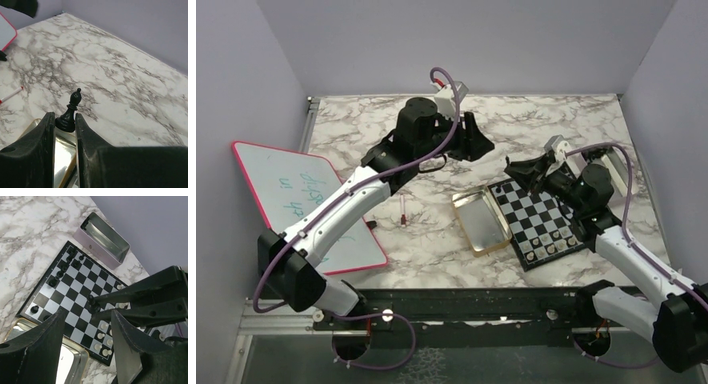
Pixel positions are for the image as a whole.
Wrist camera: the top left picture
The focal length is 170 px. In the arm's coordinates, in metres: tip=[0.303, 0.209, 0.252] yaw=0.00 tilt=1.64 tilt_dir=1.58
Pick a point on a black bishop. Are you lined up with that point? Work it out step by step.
Black bishop: pixel (71, 111)
Spot straight below the gripper: (66, 116)
Offset right in the picture ≈ 0.005 m
Offset up in the picture ≈ -0.001 m
Picture right, in the arm's axes = (cos(yaw), sin(yaw)) = (cos(0.00), sin(0.00)) = (1.000, 0.000)
Picture up, in the arm's axes = (-sin(yaw), cos(yaw)) = (0.000, 1.000)
Move = offset right × picture right + offset up × picture up = 0.005 × (1.000, 0.000) + (-0.001) × (0.000, 1.000) = (0.005, -0.001) m
New position = tip + move = (0.303, 0.209) + (0.005, -0.001) = (0.308, 0.208) m
Length of the move = √(0.005² + (-0.001)²) = 0.005 m
Lined up (within 0.02 m)? 0.005 < 0.02, so yes
